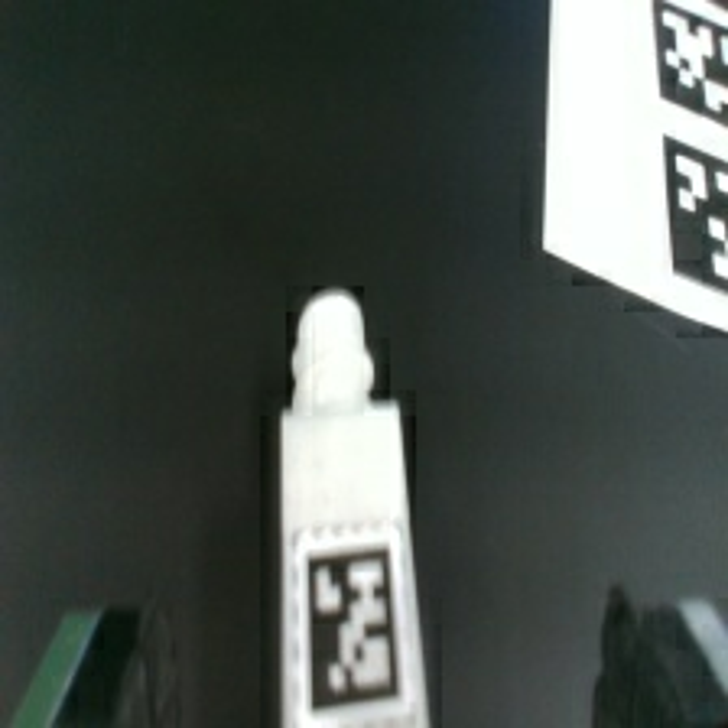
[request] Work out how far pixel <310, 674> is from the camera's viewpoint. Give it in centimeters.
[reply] 11.1
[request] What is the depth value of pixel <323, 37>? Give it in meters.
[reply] 0.226
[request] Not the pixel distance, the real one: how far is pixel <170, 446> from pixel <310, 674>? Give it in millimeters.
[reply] 70
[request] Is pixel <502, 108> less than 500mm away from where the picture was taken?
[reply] Yep
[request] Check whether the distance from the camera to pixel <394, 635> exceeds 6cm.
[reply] Yep
